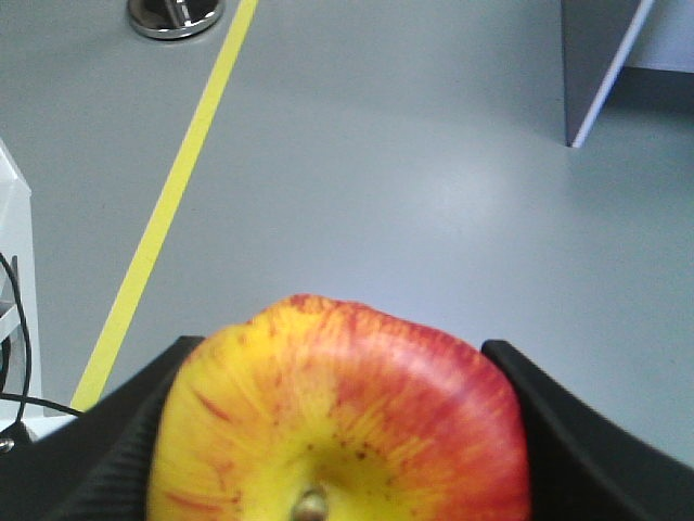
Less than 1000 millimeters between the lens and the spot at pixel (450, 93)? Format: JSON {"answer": false}
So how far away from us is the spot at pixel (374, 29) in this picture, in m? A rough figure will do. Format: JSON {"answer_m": 1.69}
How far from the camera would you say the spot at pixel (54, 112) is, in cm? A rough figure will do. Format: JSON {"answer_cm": 158}
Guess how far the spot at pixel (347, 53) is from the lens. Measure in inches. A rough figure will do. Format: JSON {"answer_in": 65}
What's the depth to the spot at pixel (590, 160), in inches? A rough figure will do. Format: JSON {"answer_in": 56}
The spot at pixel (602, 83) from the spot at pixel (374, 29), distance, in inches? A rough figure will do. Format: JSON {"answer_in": 29}
